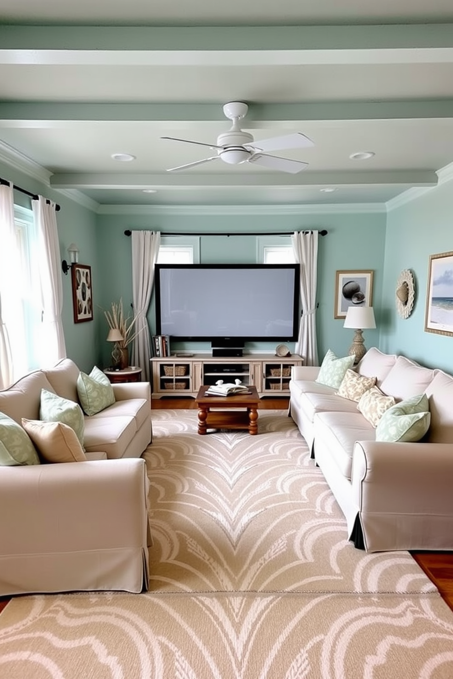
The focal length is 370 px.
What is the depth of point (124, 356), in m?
5.04
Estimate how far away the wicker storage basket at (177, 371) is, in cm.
519.9
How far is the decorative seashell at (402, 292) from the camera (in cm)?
450.8
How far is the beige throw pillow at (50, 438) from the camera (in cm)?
197.8
